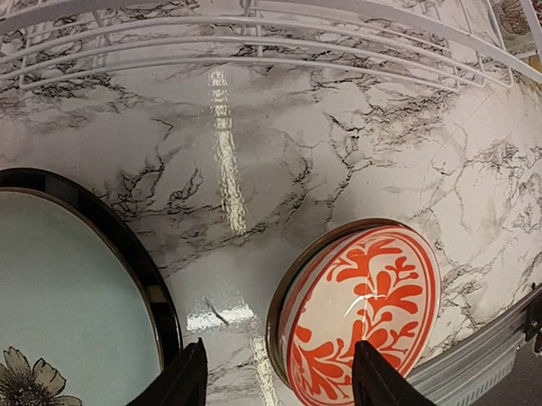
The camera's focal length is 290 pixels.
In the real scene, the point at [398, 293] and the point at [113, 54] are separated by 27 cm, point to point.
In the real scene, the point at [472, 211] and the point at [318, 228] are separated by 18 cm, point to point.
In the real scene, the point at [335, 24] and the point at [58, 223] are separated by 26 cm, point to point.
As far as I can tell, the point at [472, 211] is 25 cm from the camera.
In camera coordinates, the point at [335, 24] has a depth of 21 cm.
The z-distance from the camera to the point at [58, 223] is 14 cm.
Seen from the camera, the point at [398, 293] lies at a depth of 18 cm.
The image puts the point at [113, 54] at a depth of 17 cm.
